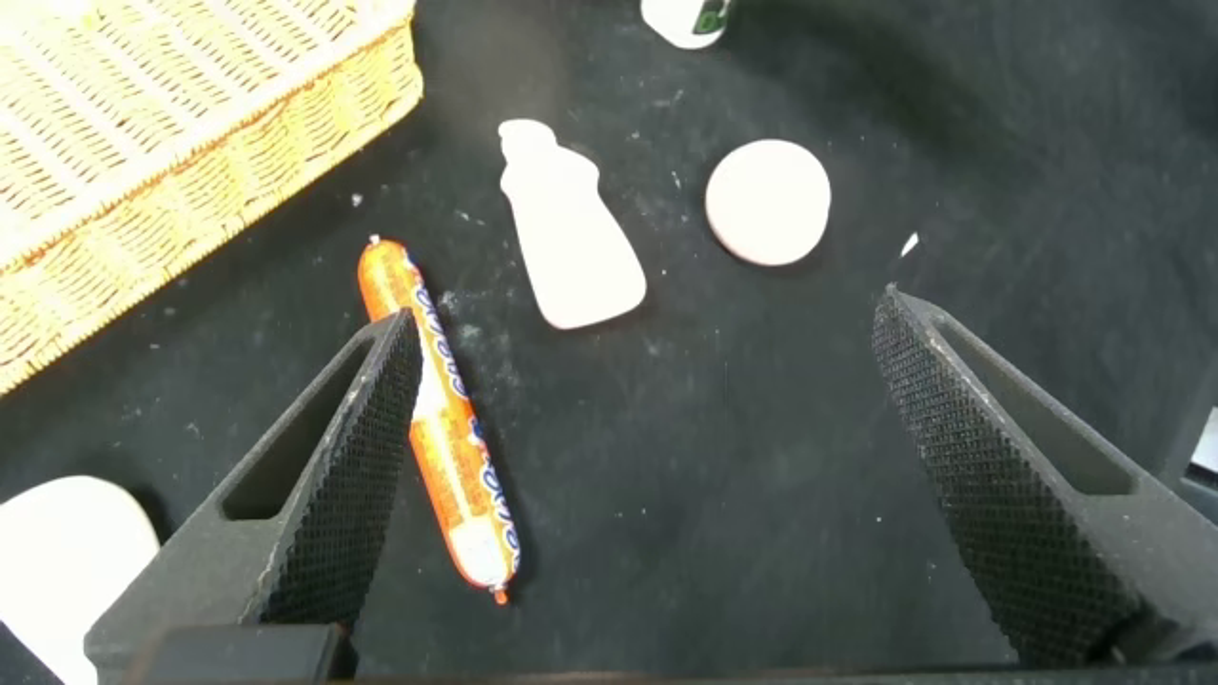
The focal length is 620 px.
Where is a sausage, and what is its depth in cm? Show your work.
Pixel: (436, 429)
Endpoints: (375, 238), (504, 604)
Span in the image = √((504 − 375)² + (604 − 238)²) = 388 px
Actual span ≈ 17.5 cm
Distance from the camera = focal length × actual span ÷ span in the image = 620 × 17.5 ÷ 388 = 28.0 cm
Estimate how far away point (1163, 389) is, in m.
0.364
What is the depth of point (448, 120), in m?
0.348
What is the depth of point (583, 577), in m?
0.272
